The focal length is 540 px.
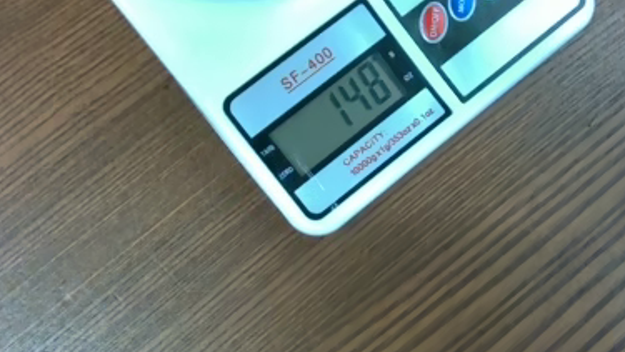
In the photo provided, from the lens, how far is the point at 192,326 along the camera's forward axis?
20.5 cm

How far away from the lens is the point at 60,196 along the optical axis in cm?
21.2

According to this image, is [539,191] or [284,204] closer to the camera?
[284,204]

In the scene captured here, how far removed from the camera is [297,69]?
0.200 m

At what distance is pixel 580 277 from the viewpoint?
21.3cm

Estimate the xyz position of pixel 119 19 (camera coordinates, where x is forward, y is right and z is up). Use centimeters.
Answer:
(22.5, -7.9, 6.4)

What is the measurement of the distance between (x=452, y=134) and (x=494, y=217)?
0.130 ft

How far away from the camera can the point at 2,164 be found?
0.701ft

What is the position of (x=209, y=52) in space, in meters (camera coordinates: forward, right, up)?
(0.199, -0.037, 0.044)

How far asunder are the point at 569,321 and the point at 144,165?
0.179m

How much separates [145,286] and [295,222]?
0.064 metres

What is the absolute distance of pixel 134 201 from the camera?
0.213 meters

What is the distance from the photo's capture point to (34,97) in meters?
0.219

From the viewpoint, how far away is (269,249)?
0.211m

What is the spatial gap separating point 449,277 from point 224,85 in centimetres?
11.3

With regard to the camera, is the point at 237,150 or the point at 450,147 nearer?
the point at 237,150

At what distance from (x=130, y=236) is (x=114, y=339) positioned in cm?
4.0

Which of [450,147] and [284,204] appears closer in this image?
[284,204]

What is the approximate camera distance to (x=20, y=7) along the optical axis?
0.225 metres

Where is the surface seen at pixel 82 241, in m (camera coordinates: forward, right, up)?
(0.209, -0.089, -0.025)

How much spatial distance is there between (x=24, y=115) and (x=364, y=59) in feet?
0.445
